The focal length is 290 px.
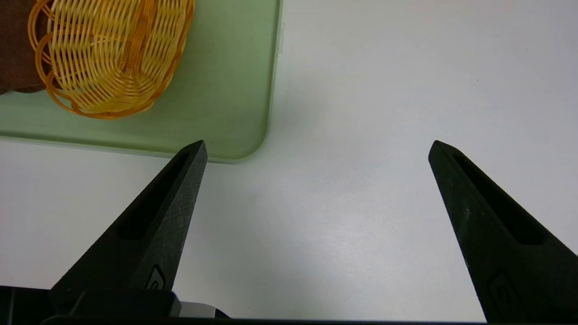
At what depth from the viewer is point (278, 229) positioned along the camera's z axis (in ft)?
0.944

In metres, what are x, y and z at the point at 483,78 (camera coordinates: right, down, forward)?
(0.193, -0.087, 0.291)

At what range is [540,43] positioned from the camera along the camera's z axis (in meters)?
0.293

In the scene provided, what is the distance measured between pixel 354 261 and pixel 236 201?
131 millimetres

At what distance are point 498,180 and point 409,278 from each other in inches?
5.27

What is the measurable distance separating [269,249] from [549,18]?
0.364 m

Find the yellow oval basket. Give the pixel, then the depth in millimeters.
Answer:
[112,58], 259 millimeters

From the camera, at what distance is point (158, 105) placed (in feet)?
0.917

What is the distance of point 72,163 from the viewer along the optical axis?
0.280 metres

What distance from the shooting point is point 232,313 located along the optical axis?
289 mm

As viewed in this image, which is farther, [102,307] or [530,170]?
[530,170]

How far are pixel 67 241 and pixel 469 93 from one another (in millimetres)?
422

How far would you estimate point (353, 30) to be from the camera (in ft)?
0.938

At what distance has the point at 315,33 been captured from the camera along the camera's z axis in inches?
11.21

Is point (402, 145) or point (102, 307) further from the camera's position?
point (402, 145)

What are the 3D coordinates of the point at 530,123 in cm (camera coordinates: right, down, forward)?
(24.2, -4.2, 29.3)

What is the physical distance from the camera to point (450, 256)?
294 millimetres

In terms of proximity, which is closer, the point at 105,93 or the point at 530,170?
the point at 105,93
